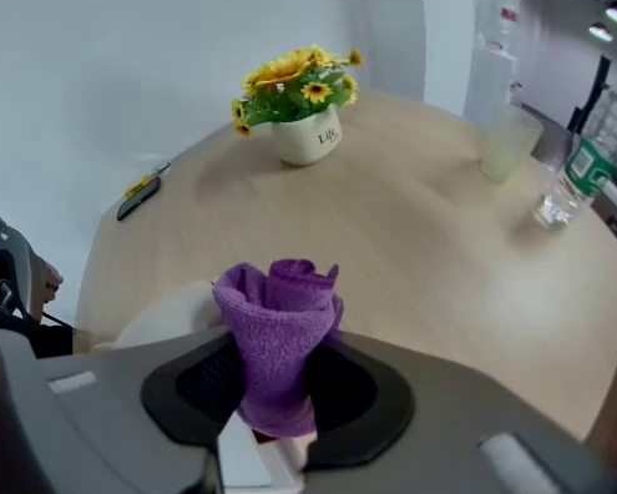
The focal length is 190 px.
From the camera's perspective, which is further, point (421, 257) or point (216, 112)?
point (216, 112)

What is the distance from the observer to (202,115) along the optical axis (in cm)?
47.1

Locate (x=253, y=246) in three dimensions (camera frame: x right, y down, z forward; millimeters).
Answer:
(-74, -1, 246)

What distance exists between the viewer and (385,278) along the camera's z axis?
19.3 centimetres

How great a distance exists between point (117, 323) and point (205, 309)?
28.5 centimetres

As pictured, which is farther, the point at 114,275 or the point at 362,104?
the point at 362,104

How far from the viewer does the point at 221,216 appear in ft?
0.956

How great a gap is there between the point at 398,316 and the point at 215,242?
257 mm

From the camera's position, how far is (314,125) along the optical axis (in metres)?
0.264

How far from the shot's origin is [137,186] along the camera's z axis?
1.405 feet

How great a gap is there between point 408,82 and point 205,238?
945mm

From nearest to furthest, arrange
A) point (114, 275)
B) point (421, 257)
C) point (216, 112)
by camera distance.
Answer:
point (421, 257) → point (114, 275) → point (216, 112)

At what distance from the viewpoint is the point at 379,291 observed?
18.8 centimetres

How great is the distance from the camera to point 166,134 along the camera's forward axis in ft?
1.453

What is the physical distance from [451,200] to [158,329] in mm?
348

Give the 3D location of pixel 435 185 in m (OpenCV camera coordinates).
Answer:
(0.183, -0.084, 0.239)

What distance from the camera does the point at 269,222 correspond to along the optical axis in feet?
0.862

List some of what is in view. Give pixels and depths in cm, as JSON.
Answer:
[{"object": "rolled purple cloth", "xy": [278, 313], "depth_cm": 6.9}]
